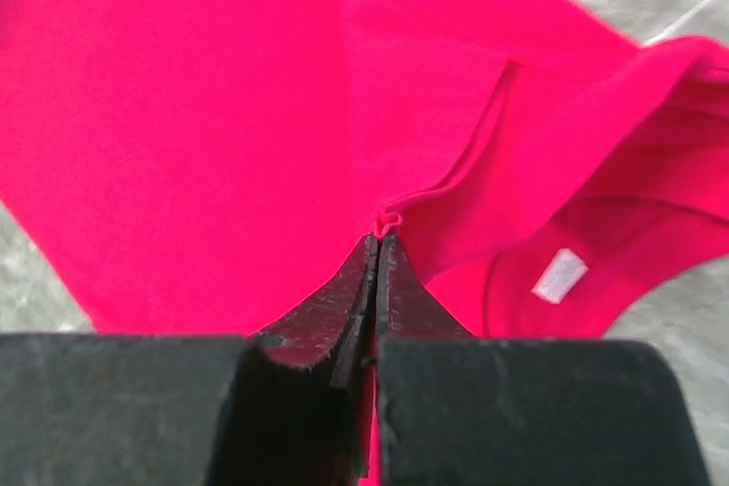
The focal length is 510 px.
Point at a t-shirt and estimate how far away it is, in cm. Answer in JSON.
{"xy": [238, 76], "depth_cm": 34.3}
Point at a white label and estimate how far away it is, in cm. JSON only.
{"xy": [565, 270], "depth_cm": 25.7}
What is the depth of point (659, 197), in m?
0.26
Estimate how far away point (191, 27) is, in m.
0.36
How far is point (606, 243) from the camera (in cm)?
26.3
